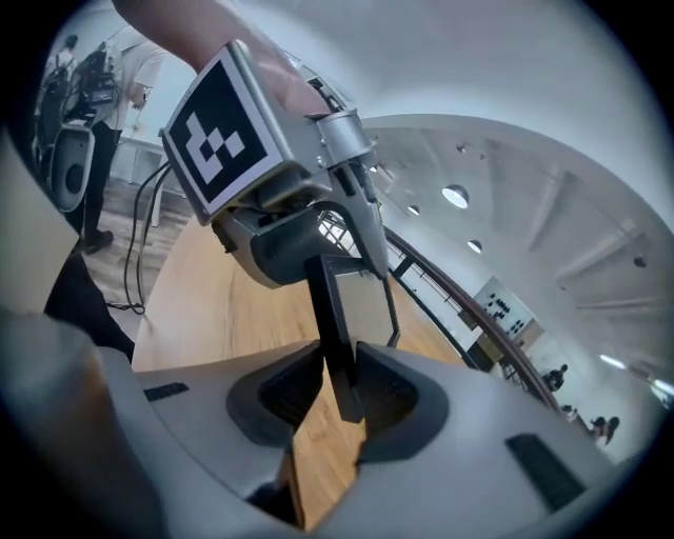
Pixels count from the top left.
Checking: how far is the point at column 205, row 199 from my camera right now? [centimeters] Somewhere near 7.4 cm.
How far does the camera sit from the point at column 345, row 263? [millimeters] 112 mm.
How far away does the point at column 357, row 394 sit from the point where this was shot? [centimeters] It's roughly 7.5 cm from the lens.
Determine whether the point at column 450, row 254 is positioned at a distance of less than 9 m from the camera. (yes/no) Yes.
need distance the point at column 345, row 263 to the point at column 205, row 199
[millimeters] Around 99 mm, point to point.
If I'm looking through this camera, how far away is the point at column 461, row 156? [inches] I'd estimate 99.7 in.
